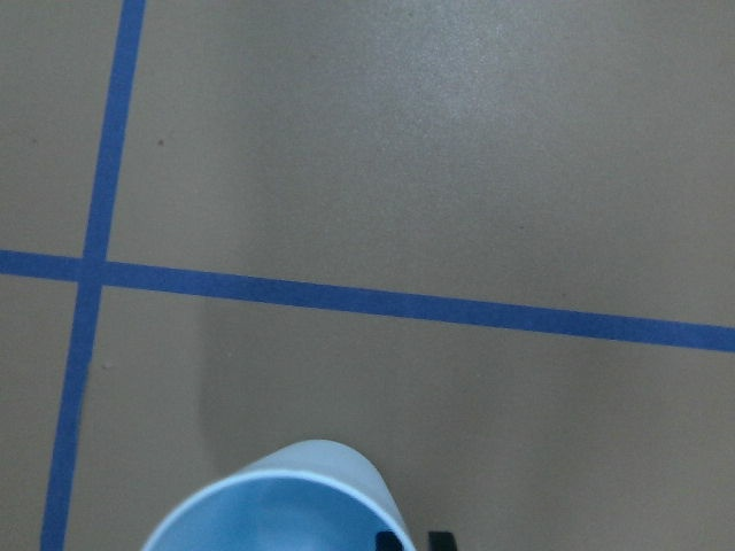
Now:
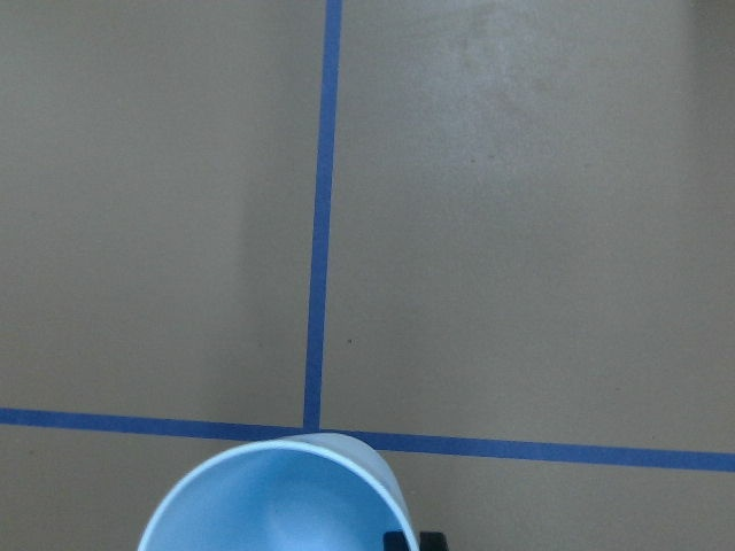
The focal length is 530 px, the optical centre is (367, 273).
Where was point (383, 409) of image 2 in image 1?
[198, 239]
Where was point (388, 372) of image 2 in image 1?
[211, 189]
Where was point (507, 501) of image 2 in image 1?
[360, 372]
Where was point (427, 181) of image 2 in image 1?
out of view
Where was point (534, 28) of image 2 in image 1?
out of view
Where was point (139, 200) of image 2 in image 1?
out of view
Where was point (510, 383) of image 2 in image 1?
[377, 212]
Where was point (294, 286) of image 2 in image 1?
[88, 63]
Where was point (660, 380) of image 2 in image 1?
[579, 218]
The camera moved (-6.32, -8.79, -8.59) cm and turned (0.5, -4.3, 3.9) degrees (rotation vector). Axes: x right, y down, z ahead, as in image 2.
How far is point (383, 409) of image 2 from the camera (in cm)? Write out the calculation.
Same point in image 1: (198, 239)
Lens distortion: small
Without the rotation = (198, 239) rotated by (-0.5, 4.3, -3.9) degrees = (239, 254)
Disparity in y = 254 - 409 = -155 px
Pixels from centre = 254 - 273 = -19 px
Depth = (focal length * move down - pixels from centre * move ahead) / disparity = (530 * (-8.79) - (-19) * (-8.59)) / (-155) = (-4658.7 - 163.21) / (-155) = -4821.91 / (-155) = 31.1 cm
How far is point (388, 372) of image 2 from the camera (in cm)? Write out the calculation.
Same point in image 1: (211, 189)
Lens distortion: small
Without the rotation = (211, 189) rotated by (-0.5, 4.3, -3.9) degrees = (248, 205)
Disparity in y = 205 - 372 = -167 px
Pixels from centre = 205 - 273 = -68 px
Depth = (focal length * move down - pixels from centre * move ahead) / disparity = (530 * (-8.79) - (-68) * (-8.59)) / (-167) = (-4658.7 - 584.12) / (-167) = -5242.82 / (-167) = 31.4 cm
